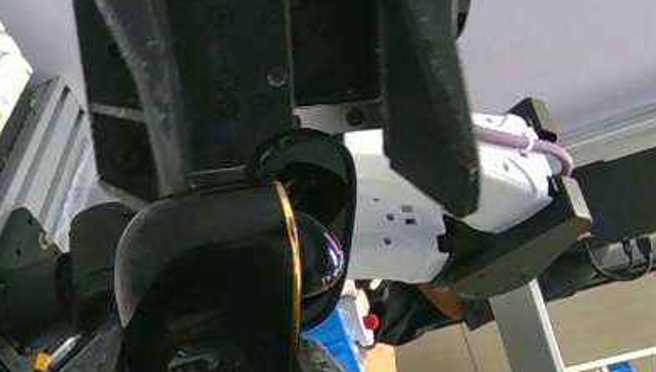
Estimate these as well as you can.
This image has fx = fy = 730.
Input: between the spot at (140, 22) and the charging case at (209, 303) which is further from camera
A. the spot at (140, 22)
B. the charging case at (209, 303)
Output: A
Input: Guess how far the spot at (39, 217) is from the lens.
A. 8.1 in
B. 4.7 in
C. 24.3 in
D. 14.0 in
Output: C
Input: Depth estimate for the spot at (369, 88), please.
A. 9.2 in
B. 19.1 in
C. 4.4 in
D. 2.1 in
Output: A
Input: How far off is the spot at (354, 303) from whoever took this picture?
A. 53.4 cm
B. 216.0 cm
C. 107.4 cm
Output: C
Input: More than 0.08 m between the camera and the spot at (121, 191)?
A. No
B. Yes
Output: B
